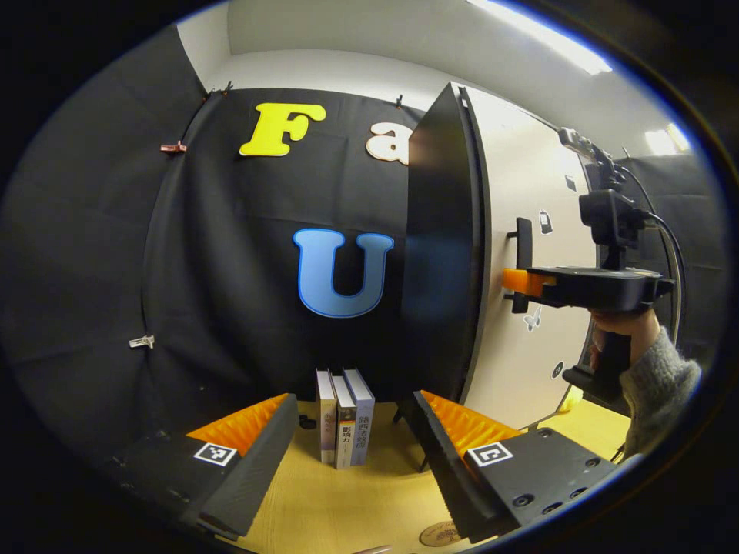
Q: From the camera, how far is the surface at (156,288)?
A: Roughly 565 mm
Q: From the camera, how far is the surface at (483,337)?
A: Roughly 332 mm
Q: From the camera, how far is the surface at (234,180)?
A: Roughly 636 mm
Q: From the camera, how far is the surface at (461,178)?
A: Roughly 362 mm
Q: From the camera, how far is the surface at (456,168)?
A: Roughly 375 mm
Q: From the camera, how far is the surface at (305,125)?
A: Roughly 703 mm
